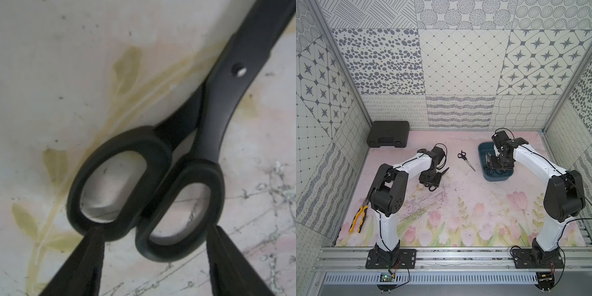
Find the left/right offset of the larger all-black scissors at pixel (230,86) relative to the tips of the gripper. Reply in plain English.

I need to move sideways to line up with the larger all-black scissors at pixel (230,86), and the move is 2.8 cm right.

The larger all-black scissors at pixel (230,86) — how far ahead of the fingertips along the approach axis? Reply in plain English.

Looking down the gripper's axis, the fingertips are behind the larger all-black scissors at pixel (230,86) by 1.3 cm.

